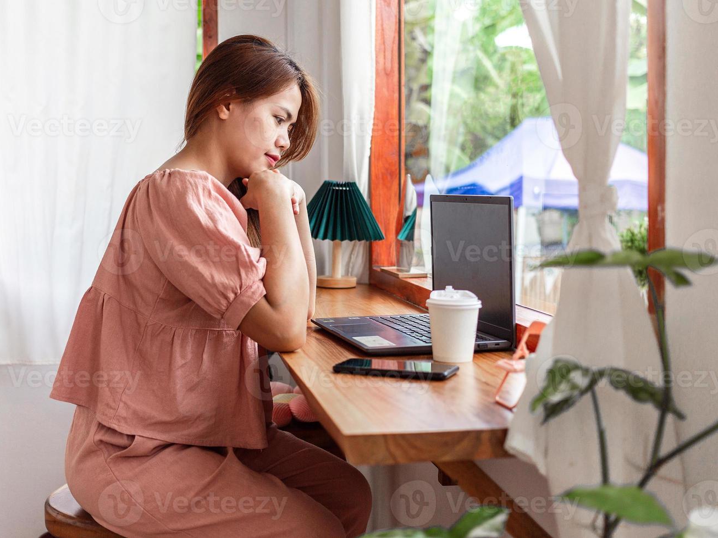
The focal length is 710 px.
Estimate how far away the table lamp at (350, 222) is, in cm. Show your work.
Opposite edges: (337, 180), (352, 287)
Actual span parallel to the image plane ≈ 32.5 cm
Apparent span = √((352 - 337)² + (287 - 180)²) = 108 px
Distance = focal length × actual span / apparent span = 710 × 32.5 / 108 = 213.7 cm
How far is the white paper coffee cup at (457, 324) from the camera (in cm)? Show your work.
Opposite edges: (451, 286), (451, 364)
Actual span parallel to the image plane ≈ 11.8 cm
Apparent span = 364 - 286 = 78 px
Distance = focal length × actual span / apparent span = 710 × 11.8 / 78 = 107.4 cm
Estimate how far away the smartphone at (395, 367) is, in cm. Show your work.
Opposite edges: (332, 367), (458, 370)
Actual span parallel to the image plane ≈ 18.1 cm
Apparent span = √((458 - 332)² + (370 - 367)²) = 126 px
Distance = focal length × actual span / apparent span = 710 × 18.1 / 126 = 102.0 cm
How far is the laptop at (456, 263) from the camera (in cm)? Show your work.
Opposite edges: (312, 321), (514, 321)
Actual span parallel to the image plane ≈ 36.4 cm
Apparent span = 514 - 312 = 202 px
Distance = focal length × actual span / apparent span = 710 × 36.4 / 202 = 127.9 cm
